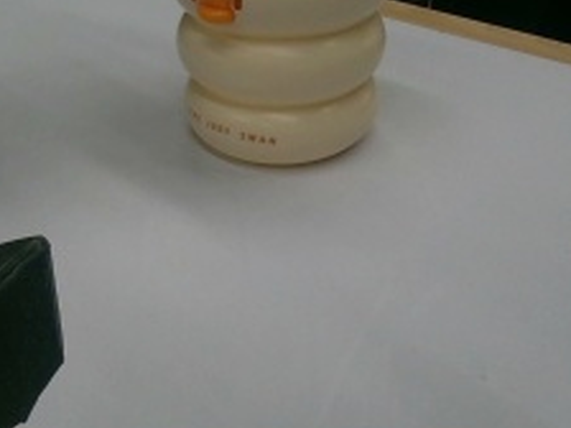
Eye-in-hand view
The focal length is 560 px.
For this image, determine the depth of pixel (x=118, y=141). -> around 0.299 m
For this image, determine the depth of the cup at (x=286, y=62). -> around 0.241 m
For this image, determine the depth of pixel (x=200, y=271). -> around 0.221 m
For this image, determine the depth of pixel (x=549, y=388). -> around 0.178 m
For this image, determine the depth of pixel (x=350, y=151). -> around 0.291 m
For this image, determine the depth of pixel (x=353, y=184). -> around 0.268 m
